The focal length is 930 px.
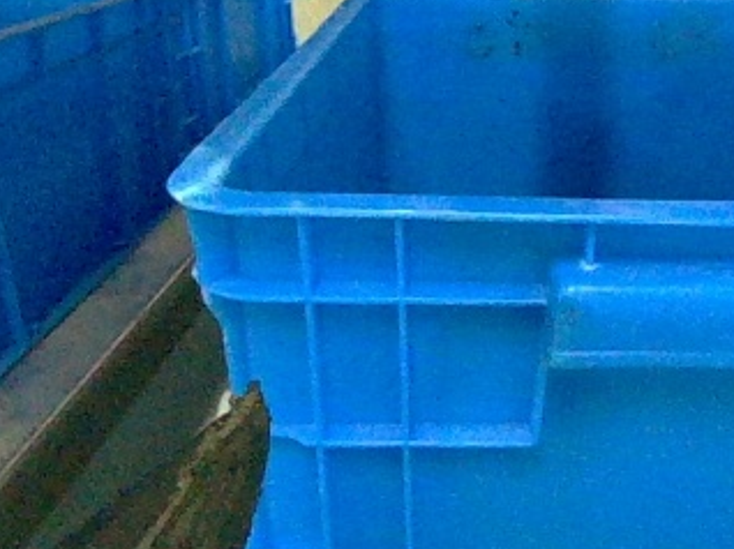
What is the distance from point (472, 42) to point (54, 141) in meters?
0.27

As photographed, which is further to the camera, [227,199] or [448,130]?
[448,130]

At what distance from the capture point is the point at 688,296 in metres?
0.24

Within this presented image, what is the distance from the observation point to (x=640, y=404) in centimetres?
27.3

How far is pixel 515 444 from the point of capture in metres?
0.28

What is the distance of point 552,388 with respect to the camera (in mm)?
273

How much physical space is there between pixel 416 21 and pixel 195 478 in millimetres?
576

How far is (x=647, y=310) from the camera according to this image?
0.24 meters

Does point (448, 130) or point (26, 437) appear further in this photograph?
point (448, 130)

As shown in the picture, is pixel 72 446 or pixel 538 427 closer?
pixel 538 427

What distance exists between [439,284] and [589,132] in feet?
1.37

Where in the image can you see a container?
[730, 395]

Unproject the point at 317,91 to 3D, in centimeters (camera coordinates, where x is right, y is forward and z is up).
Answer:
(-2.2, 43.0, 8.4)

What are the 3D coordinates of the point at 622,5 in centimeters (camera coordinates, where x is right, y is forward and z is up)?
(17.2, 60.6, 18.4)

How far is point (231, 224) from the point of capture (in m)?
0.26

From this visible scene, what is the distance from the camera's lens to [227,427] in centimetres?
9.8

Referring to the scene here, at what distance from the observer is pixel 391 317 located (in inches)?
10.51

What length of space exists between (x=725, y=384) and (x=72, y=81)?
42.1 cm
